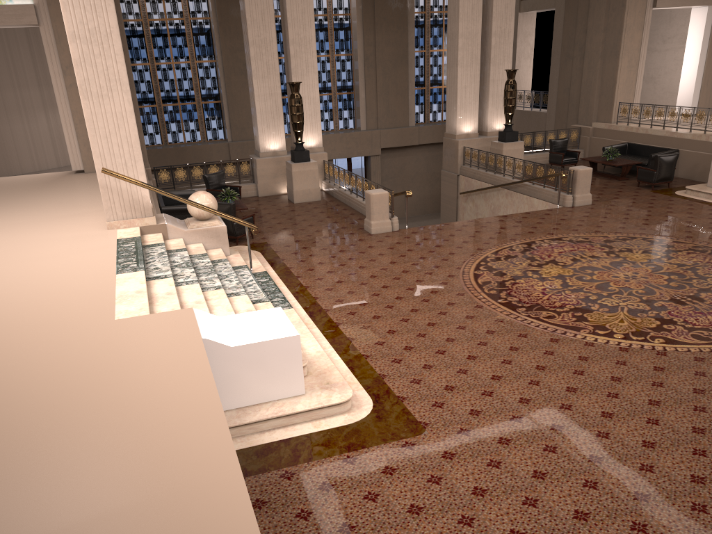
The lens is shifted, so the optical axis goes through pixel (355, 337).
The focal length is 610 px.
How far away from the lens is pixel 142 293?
6.83 meters

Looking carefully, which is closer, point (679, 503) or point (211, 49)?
point (679, 503)

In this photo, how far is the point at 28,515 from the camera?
11.4ft

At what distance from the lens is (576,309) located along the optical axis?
8349mm

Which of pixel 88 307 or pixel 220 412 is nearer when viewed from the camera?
pixel 220 412

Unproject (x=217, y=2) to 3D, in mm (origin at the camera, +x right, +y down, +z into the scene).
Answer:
(-4616, -11145, 20386)

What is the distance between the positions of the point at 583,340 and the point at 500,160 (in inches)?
388

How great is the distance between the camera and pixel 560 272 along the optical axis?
975 cm

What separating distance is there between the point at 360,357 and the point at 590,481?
3.08 m

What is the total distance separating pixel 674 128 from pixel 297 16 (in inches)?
415

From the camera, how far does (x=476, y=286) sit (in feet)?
30.7

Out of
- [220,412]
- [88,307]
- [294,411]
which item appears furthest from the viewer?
[88,307]

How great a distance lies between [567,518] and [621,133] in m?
16.4

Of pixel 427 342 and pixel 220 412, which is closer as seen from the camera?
pixel 220 412

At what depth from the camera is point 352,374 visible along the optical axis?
272 inches

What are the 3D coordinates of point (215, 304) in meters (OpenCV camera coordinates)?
(-1.72, -0.40, 7.48)

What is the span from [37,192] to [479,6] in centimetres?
1226

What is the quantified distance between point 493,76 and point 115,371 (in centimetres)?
1582

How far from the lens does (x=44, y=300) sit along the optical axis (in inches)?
265

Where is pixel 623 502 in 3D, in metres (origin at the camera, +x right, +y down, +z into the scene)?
(2.08, 1.29, 4.78)

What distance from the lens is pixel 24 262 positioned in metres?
8.14

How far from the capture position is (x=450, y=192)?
1855 cm

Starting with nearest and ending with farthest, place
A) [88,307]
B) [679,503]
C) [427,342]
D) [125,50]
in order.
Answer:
[679,503], [88,307], [427,342], [125,50]
